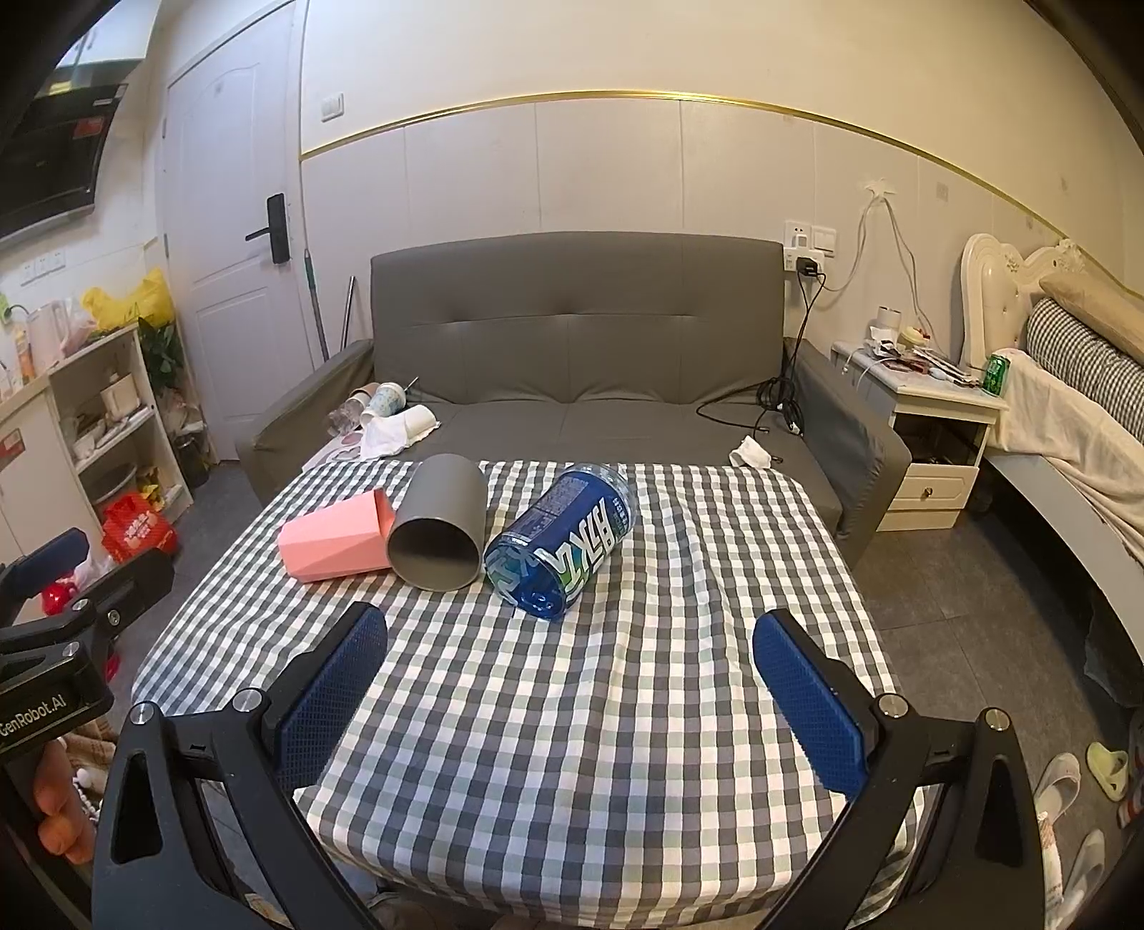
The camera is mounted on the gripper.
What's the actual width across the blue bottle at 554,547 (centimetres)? About 6.1 centimetres.
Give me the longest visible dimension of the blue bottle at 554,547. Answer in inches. About 4.8 inches.
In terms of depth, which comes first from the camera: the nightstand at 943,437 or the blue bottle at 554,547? The blue bottle.
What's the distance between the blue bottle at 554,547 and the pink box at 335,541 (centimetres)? About 17.2 centimetres.
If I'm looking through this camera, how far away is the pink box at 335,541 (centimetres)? About 29.9 centimetres.
